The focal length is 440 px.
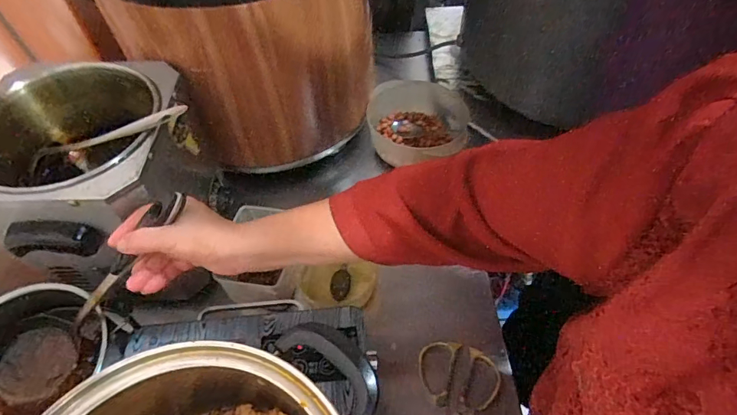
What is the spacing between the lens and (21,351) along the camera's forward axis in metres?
0.498

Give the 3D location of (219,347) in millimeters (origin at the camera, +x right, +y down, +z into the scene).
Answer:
(-125, 117, 371)

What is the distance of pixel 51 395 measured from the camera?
0.491 m

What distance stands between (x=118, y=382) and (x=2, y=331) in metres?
0.245

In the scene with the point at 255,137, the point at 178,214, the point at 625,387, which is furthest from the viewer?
the point at 255,137

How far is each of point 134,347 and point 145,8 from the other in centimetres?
38.7

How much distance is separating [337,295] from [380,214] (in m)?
0.219

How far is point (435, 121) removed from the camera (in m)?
0.764

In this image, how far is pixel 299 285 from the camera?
0.572 m

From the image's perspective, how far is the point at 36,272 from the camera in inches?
24.46

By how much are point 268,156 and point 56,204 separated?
0.296 meters

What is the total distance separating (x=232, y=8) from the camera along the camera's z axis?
47.7 centimetres

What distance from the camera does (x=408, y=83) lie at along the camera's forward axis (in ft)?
2.412

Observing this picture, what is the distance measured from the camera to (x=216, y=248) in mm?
408

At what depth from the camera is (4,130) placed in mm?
487

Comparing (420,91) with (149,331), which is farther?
(420,91)

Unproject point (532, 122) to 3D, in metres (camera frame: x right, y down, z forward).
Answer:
(0.274, -0.141, 0.739)

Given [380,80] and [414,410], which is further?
[380,80]

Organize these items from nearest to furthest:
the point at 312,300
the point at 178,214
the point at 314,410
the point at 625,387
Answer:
the point at 625,387 → the point at 314,410 → the point at 178,214 → the point at 312,300

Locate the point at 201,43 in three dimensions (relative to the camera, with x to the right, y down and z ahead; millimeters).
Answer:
(-192, -190, 510)

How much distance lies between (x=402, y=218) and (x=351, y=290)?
0.219 meters

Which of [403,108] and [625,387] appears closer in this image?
[625,387]

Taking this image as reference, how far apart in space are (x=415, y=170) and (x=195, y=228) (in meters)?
0.211
